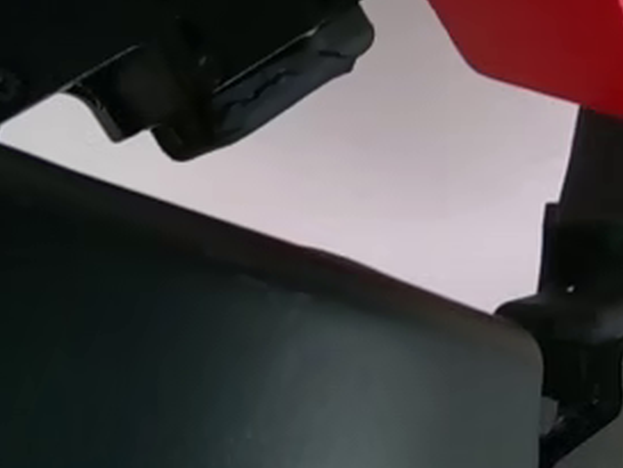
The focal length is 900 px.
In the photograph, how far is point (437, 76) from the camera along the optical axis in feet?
0.968

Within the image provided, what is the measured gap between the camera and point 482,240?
389 mm

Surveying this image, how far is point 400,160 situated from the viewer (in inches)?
13.31

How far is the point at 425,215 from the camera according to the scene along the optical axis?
14.63 inches

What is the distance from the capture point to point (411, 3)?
0.266m

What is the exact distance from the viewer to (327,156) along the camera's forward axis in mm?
336

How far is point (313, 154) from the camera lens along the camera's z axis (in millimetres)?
335

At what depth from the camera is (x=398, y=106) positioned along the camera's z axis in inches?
12.20

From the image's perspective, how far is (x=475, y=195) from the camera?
35.7 centimetres
